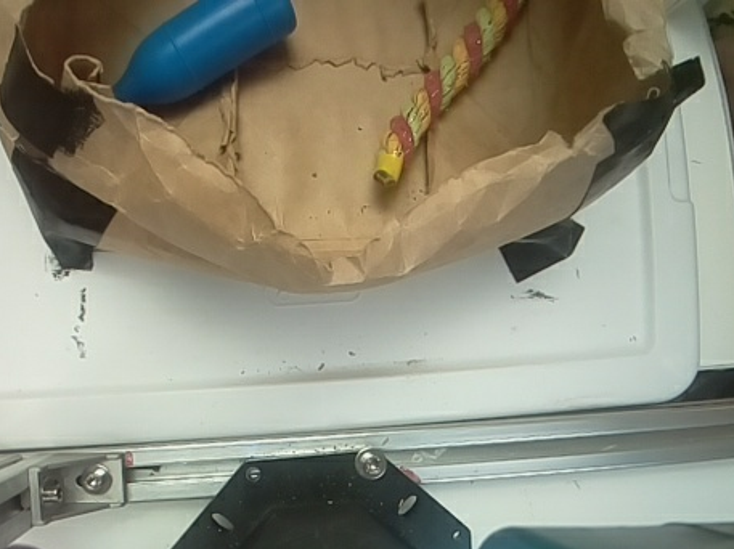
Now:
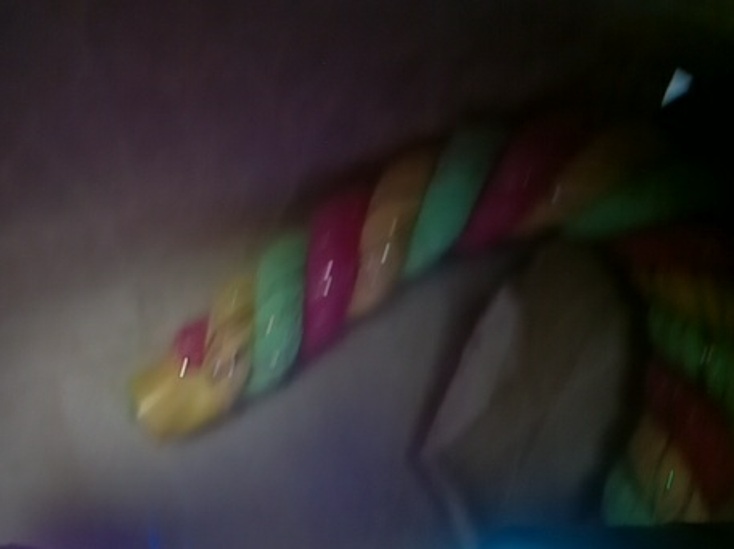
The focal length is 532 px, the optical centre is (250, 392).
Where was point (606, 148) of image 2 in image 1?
out of view
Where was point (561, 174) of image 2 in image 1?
out of view
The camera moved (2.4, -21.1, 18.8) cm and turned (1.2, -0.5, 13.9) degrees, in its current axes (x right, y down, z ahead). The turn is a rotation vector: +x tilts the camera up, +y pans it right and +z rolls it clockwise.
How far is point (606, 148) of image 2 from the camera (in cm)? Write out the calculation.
Match in image 1: out of view, so can't triangulate
Estimated depth: about 7.6 cm
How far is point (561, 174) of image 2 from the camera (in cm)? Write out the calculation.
Match in image 1: out of view, so can't triangulate
Estimated depth: about 7.7 cm
